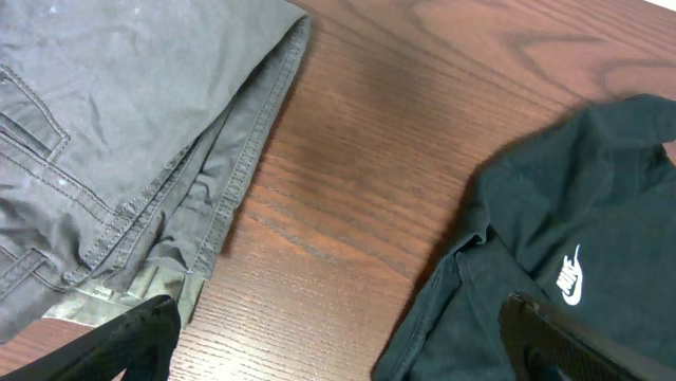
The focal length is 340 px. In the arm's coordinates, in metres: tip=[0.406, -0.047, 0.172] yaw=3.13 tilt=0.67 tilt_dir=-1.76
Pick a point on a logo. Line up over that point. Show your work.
Logo: at (568, 282)
Going straight down, the gripper lands at: (307, 279)
Error right in the image ≈ 0.219 m
Error up in the image ≈ -0.001 m
Image right, in the arm's axes = (cos(yaw), sin(yaw)) = (cos(3.13), sin(3.13)) = (-1.000, 0.012)
Image up, in the arm's axes = (-sin(yaw), cos(yaw)) = (-0.012, -1.000)
Move = error right × image right + error up × image up = 0.219 × (-1.000, 0.012) + (-0.001) × (-0.012, -1.000) = (-0.219, 0.004) m
New position = tip + move = (0.406, -0.047) + (-0.219, 0.004) = (0.187, -0.043) m
Distance to move = √((-0.219)² + 0.004²) = 0.219 m
Already lined up (within 0.02 m)? 0.219 ≥ 0.02, so no
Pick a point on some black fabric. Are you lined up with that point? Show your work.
Black fabric: at (574, 195)
Going straight down, the gripper lands at: (307, 279)
Error right in the image ≈ 0.228 m
Error up in the image ≈ 0.072 m
Image right, in the arm's axes = (cos(yaw), sin(yaw)) = (cos(3.13), sin(3.13)) = (-1.000, 0.012)
Image up, in the arm's axes = (-sin(yaw), cos(yaw)) = (-0.012, -1.000)
Move = error right × image right + error up × image up = 0.228 × (-1.000, 0.012) + 0.072 × (-0.012, -1.000) = (-0.229, -0.069) m
New position = tip + move = (0.406, -0.047) + (-0.229, -0.069) = (0.177, -0.116) m
Distance to move = √((-0.229)² + (-0.069)²) = 0.239 m
Lined up (within 0.02 m)? 0.239 ≥ 0.02, so no
